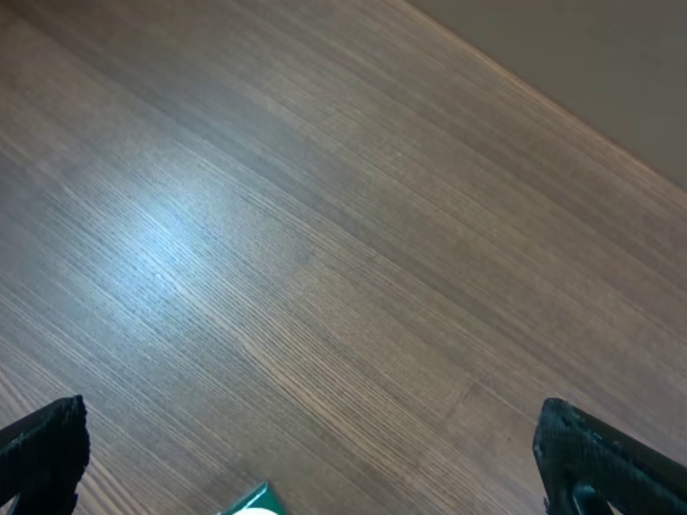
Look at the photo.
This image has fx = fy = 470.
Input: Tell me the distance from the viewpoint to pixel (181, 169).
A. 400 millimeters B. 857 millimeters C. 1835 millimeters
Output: A.
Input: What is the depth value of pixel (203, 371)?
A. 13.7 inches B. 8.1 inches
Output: A.
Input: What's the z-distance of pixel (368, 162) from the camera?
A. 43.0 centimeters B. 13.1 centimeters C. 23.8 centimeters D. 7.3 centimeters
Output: A.
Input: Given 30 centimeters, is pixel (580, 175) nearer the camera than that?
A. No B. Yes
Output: A.
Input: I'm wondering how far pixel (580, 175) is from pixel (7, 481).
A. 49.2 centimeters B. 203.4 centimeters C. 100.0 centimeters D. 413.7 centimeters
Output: A.
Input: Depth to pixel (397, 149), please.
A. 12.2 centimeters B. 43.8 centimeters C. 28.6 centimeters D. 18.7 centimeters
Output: B.
